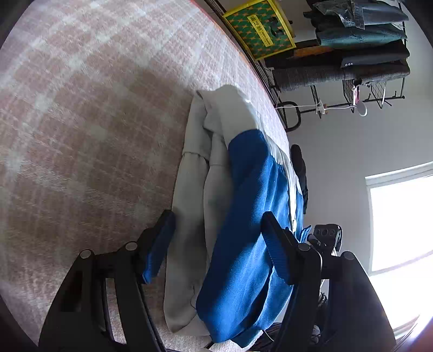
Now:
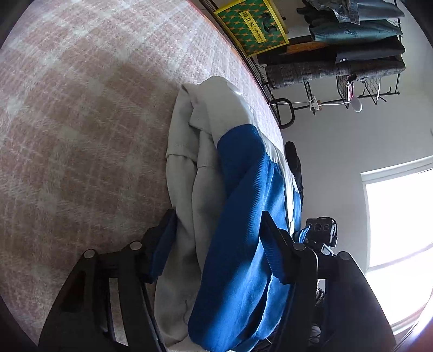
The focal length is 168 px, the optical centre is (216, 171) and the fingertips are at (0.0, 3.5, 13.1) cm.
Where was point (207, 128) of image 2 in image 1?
[219, 131]
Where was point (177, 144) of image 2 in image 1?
[192, 144]
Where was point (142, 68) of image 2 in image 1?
[160, 74]
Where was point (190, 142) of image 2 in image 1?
[204, 142]
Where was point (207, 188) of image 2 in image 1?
[217, 184]
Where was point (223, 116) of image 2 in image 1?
[234, 121]
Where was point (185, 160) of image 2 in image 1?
[199, 158]
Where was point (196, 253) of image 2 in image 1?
[205, 243]
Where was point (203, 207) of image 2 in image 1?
[213, 201]
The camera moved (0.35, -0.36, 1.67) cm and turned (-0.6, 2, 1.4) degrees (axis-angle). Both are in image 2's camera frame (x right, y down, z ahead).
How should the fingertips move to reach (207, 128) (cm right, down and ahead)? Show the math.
Match in image 1: (219, 131)
Lens distortion: small
With the camera's turn undone = (219, 131) rotated by (0.6, -2, -1.4) degrees = (212, 129)
Parallax in x = 212 - 207 = 5 px, too small to triangulate
Depth by eye ~ 12.4 cm
Right of the camera = (x - centre x) * depth / focal length = (207 - 216) * 12.4 / 168 = -0.7 cm
Down from the camera = (y - centre y) * depth / focal length = (128 - 171) * 12.4 / 168 = -3.2 cm
Offset = (right, down, depth) - fingertips = (-0.7, -3.2, 12.4) - (0.0, 3.5, 13.1) = (-0.7, -6.7, -0.7) cm
Between the fingers? no
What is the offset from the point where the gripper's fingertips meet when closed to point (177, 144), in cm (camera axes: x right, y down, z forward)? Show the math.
Match in image 1: (192, 144)
Lens distortion: small
With the camera's turn undone = (192, 144) rotated by (0.6, -2, -1.4) degrees = (185, 143)
Parallax in x = 185 - 177 = 8 px, too small to triangulate
Depth by eye ~ 12.6 cm
Right of the camera = (x - centre x) * depth / focal length = (177 - 216) * 12.6 / 168 = -2.9 cm
Down from the camera = (y - centre y) * depth / focal length = (144 - 171) * 12.6 / 168 = -2.0 cm
Offset = (right, down, depth) - fingertips = (-2.9, -2.0, 12.6) - (0.0, 3.5, 13.1) = (-2.9, -5.5, -0.5) cm
Between the fingers? no
